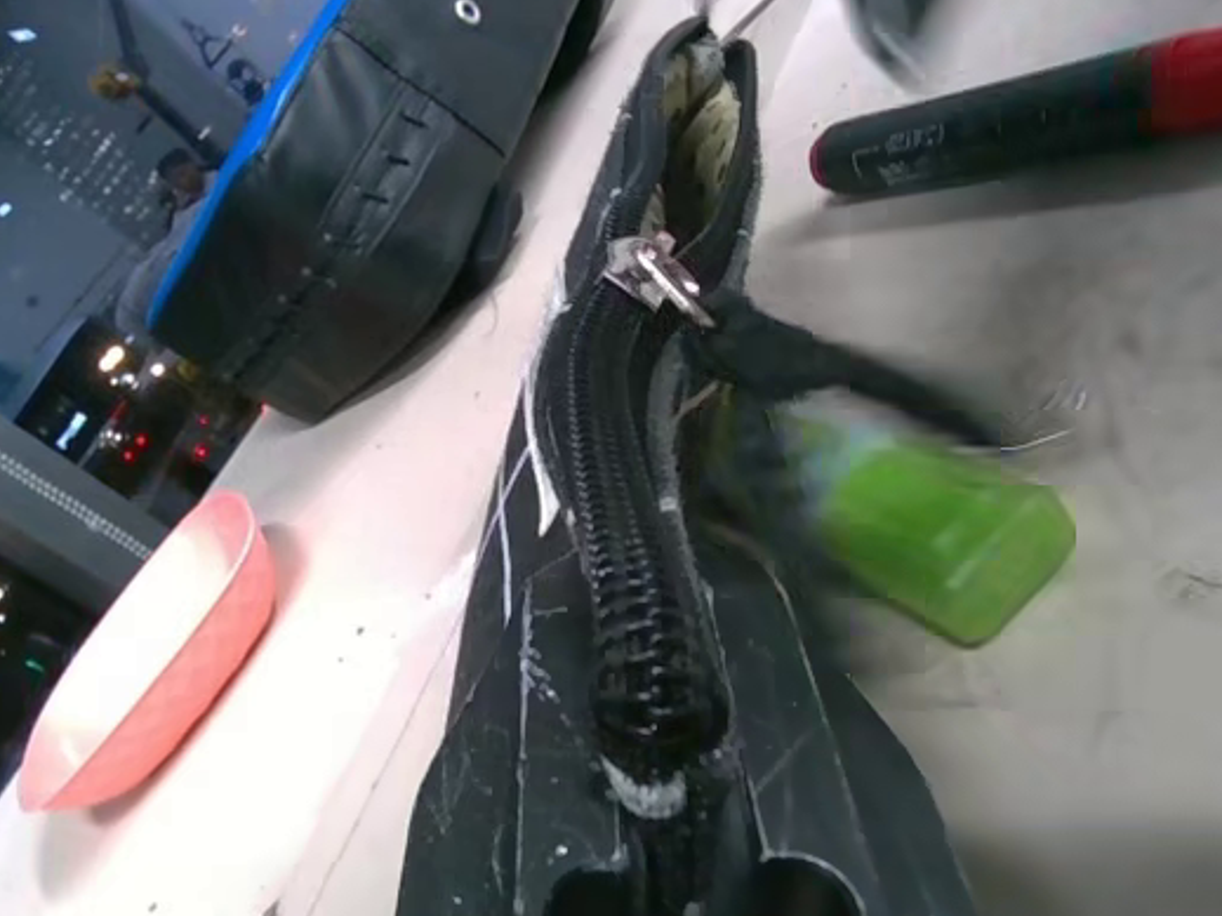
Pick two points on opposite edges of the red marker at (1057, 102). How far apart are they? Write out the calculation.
Physical size ≈ 1.8 cm
Endpoints: (1051, 69), (1069, 159)
Size in the image = √((1069 − 1051)² + (159 − 69)²) = 92 px
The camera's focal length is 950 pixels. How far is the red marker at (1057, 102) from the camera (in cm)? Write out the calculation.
Depth = focal length × physical size / size in the image = 950 × 1.8 / 92 = 18.6 cm
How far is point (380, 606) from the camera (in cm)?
31.7
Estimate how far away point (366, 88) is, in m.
0.404
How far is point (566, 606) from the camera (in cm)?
7.5
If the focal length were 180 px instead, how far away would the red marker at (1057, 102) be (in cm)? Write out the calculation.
Depth = focal length × physical size / size in the image = 180 × 1.8 / 92 = 3.5 cm
